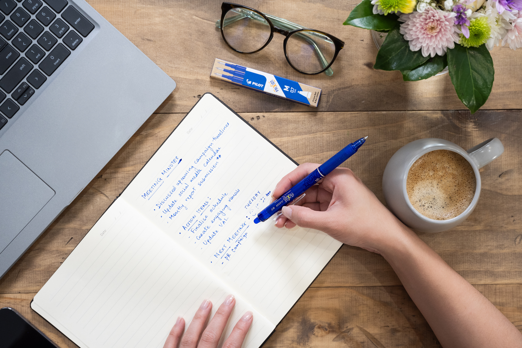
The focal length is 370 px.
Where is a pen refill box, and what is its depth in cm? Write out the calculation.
Location: (266, 83)
Opposite edges: (212, 67), (318, 98)
Apparent size = √((318 - 212)² + (98 - 67)²) = 110 px
Actual size ≈ 12.0 cm
Distance from the camera = focal length · actual size / apparent size = 370 · 12.0 / 110 = 40.4 cm
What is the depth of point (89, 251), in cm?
38.6
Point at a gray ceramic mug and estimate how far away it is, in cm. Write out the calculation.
Location: (403, 169)
Opposite edges: (388, 204), (499, 141)
Apparent size = √((499 - 388)² + (204 - 141)²) = 128 px
Actual size ≈ 11.9 cm
Distance from the camera = focal length · actual size / apparent size = 370 · 11.9 / 128 = 34.4 cm
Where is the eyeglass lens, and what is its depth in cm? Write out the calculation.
Location: (310, 50)
Opposite edges: (286, 47), (333, 54)
Apparent size = √((333 - 286)² + (54 - 47)²) = 48 px
Actual size ≈ 5.4 cm
Distance from the camera = focal length · actual size / apparent size = 370 · 5.4 / 48 = 41.6 cm
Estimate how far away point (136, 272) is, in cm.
38.9
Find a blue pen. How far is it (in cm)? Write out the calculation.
Location: (310, 180)
Opposite edges: (255, 222), (367, 136)
Apparent size = √((367 - 255)² + (222 - 136)²) = 141 px
Actual size ≈ 13.7 cm
Distance from the camera = focal length · actual size / apparent size = 370 · 13.7 / 141 = 36.0 cm
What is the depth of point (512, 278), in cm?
41.1
